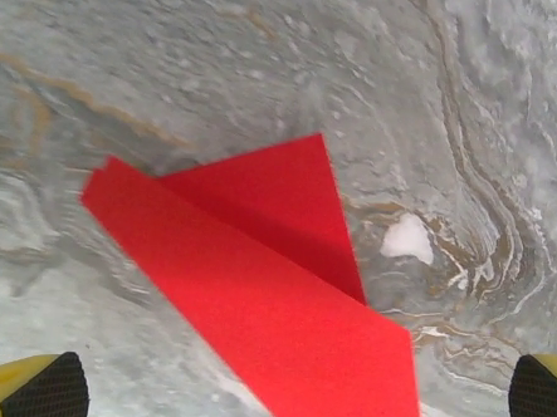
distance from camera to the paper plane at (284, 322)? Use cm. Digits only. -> 16.8
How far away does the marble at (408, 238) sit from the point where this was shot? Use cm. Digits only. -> 18.5
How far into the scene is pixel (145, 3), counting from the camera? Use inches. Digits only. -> 6.3
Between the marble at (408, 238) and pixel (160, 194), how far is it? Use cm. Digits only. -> 9.2
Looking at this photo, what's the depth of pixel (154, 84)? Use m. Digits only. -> 0.163
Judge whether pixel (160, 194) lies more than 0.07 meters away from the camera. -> yes
